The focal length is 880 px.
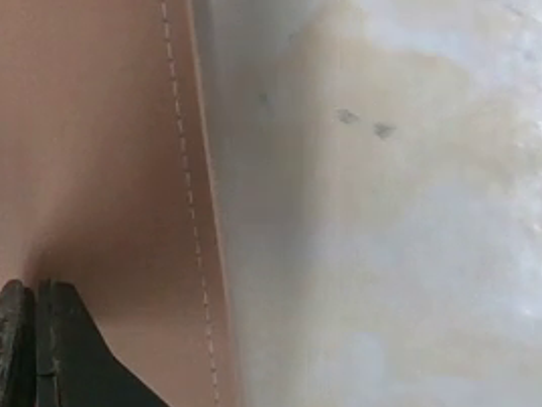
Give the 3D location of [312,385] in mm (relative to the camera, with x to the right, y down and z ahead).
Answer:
(6, 30, 151)

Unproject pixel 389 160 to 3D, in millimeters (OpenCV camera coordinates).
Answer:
(17, -7, 140)

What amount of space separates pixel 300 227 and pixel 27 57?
5.2 centimetres

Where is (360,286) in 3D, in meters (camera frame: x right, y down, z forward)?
(0.013, 0.013, 0.146)

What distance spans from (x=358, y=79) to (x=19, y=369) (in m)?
0.067

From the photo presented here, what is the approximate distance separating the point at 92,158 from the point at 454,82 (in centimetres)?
5.6

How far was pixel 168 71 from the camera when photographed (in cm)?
13.6

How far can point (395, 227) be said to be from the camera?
143 millimetres

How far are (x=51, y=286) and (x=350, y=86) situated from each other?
0.056 metres

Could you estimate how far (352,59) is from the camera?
13.6cm

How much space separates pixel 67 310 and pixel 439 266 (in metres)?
0.058

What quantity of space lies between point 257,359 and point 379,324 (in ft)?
0.067

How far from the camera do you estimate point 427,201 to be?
141 mm

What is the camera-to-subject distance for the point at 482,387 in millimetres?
149

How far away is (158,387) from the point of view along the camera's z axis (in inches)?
5.98

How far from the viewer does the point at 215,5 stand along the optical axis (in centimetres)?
13.5

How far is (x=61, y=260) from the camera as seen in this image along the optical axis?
0.481 feet

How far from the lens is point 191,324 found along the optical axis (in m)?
0.148
